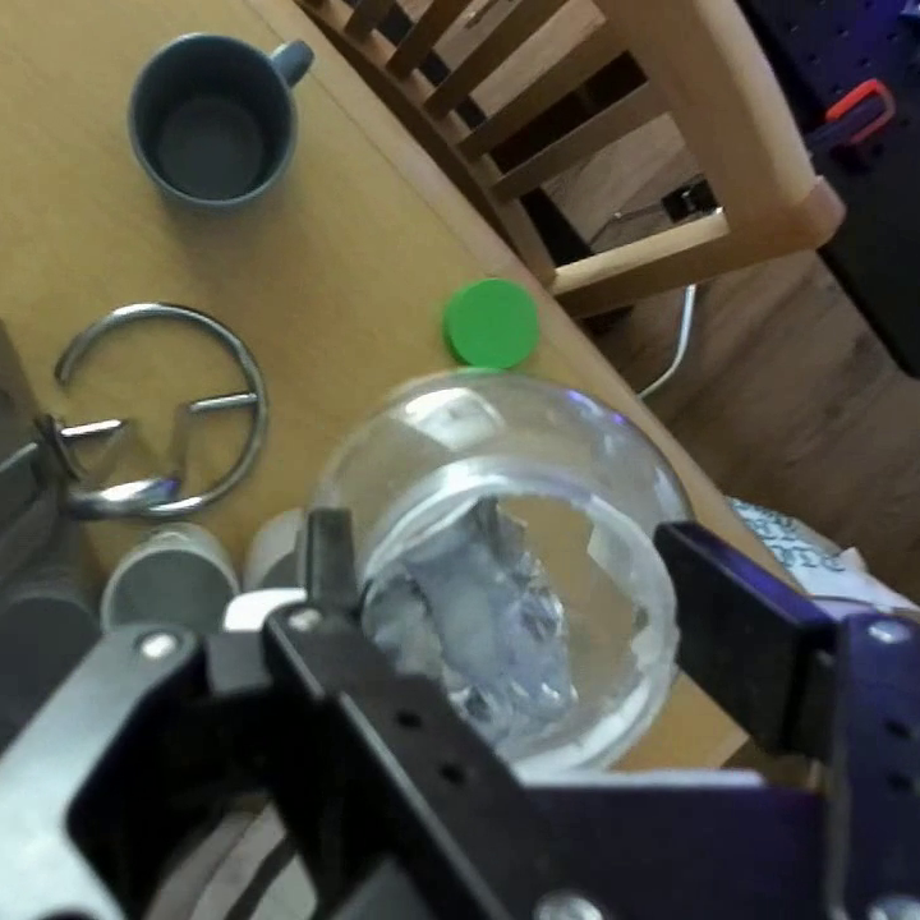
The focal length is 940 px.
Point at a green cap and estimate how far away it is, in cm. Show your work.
Position in the image: (492, 323)
Edges: (441, 324), (538, 324)
Apparent size = 538 - 441 = 97 px
Real size: about 6.3 cm
Distance from the camera = focal length * real size / apparent size = 940 * 6.3 / 97 = 61.1 cm
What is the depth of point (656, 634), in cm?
16.4
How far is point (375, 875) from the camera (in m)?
0.084
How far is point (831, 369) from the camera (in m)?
1.512
